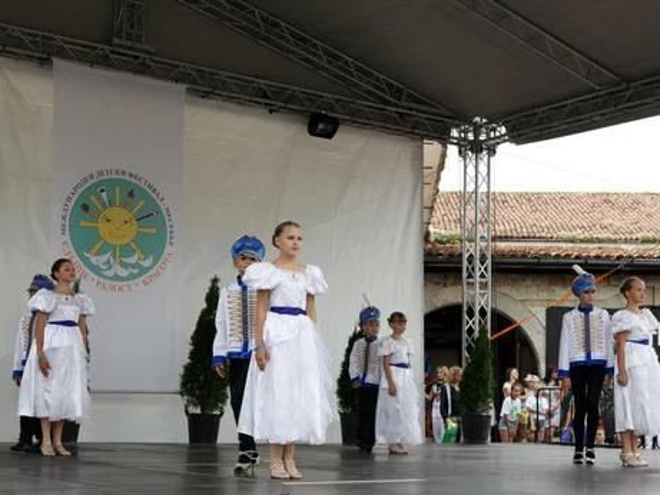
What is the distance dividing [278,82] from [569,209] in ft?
65.0

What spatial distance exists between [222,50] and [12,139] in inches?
111

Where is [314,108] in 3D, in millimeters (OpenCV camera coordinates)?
(-203, -1803, 15129)

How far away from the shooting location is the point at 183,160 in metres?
14.3

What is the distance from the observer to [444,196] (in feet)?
112

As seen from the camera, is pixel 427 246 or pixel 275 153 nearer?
pixel 275 153

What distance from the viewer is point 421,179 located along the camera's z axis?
1631cm

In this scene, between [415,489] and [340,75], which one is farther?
[340,75]

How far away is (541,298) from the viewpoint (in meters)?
26.6

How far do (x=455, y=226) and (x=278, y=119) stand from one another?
1631cm

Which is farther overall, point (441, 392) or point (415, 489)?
point (441, 392)

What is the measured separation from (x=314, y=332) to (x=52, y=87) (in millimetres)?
7046

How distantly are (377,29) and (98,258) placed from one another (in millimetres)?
4256

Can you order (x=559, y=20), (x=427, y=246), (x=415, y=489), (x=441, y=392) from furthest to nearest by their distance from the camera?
(x=427, y=246) > (x=441, y=392) > (x=559, y=20) > (x=415, y=489)

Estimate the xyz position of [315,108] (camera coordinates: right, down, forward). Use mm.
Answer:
(-185, -1804, 15136)

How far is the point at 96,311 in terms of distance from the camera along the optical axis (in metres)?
13.4

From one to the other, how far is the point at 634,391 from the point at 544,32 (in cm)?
496

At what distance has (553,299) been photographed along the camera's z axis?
2652 centimetres

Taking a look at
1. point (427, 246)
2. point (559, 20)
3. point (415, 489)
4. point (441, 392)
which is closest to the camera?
point (415, 489)

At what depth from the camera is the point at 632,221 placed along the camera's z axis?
31.8m

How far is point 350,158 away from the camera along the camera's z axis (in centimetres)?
1572

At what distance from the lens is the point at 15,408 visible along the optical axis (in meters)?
12.7

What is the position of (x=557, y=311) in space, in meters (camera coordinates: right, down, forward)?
(4.85, 1.36, 24.88)
